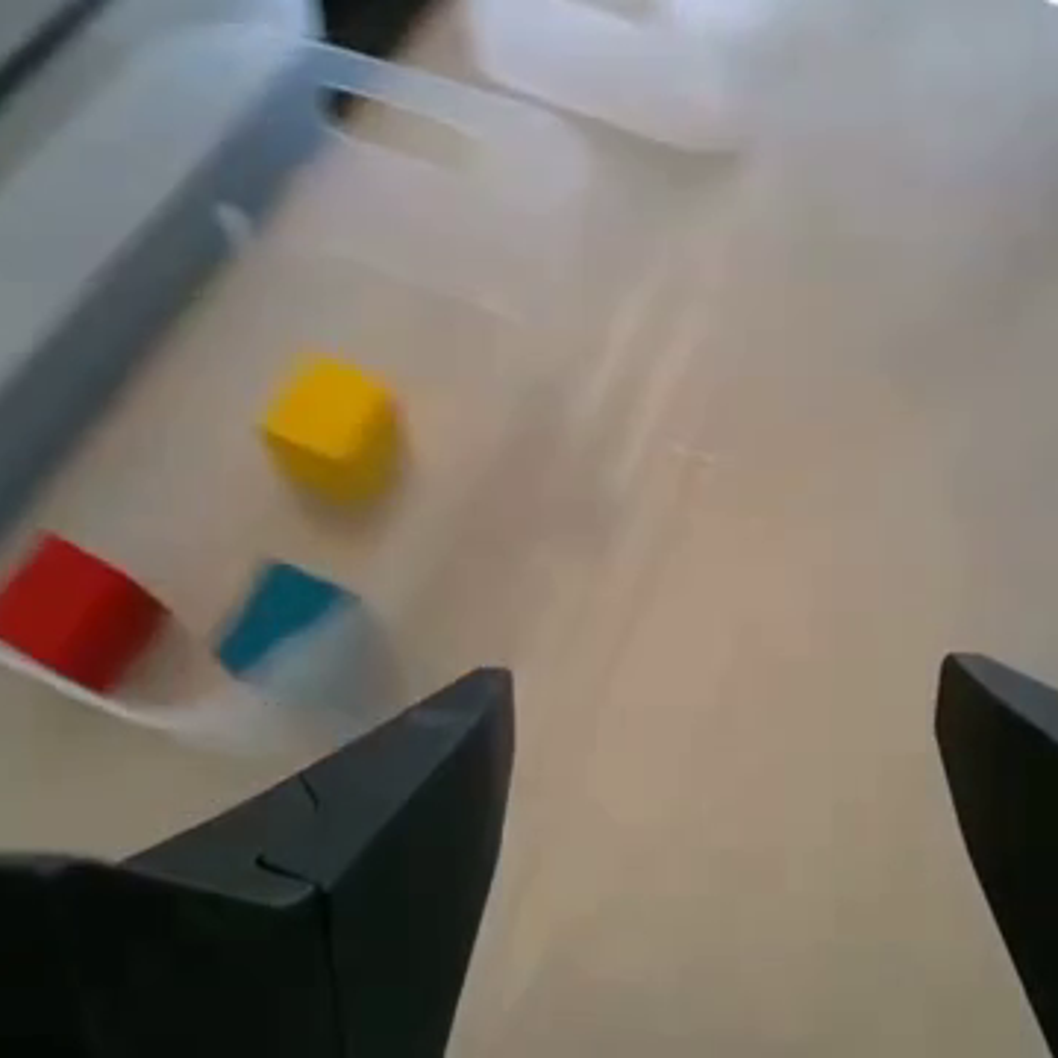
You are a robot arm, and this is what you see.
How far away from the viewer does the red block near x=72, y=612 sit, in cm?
24.0 centimeters
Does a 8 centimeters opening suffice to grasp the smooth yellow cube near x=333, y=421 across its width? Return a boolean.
true
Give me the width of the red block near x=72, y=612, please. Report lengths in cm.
3.9 centimeters
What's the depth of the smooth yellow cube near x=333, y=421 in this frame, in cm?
27.2 centimeters
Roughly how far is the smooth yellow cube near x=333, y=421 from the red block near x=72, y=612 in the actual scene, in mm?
84 millimeters
